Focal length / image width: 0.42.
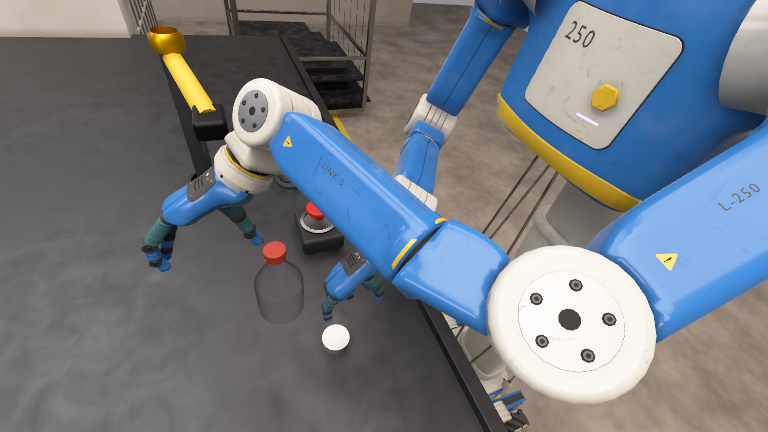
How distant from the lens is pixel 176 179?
927 mm

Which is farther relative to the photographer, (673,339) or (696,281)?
(673,339)

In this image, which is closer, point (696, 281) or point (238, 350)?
point (696, 281)

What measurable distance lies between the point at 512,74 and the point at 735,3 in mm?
270

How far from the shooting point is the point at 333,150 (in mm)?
297

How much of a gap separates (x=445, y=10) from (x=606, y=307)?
7.339m

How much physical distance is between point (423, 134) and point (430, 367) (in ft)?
1.476

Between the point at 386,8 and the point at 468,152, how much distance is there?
3.336 metres

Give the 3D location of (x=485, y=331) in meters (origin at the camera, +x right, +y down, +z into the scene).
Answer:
(0.070, 0.079, 0.232)

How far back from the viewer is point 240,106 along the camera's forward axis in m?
0.345

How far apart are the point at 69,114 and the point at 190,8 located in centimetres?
396.8

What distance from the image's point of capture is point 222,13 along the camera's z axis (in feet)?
13.948

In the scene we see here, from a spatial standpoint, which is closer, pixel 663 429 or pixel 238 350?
pixel 238 350

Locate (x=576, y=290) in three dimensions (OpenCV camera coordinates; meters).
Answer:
(0.119, 0.046, 0.210)

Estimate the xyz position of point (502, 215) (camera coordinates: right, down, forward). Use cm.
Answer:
(81.1, -0.3, 232.0)

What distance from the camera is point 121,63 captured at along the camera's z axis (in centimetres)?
136.2

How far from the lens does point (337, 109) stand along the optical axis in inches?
113.87

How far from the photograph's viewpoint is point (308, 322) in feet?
2.238

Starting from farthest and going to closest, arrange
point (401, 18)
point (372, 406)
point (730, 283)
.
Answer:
point (401, 18) → point (372, 406) → point (730, 283)

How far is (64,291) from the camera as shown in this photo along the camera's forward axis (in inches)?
26.04

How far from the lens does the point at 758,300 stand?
81.37 inches

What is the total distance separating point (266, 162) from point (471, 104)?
3508 millimetres

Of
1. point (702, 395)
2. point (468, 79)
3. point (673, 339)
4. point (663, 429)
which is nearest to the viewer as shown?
point (468, 79)
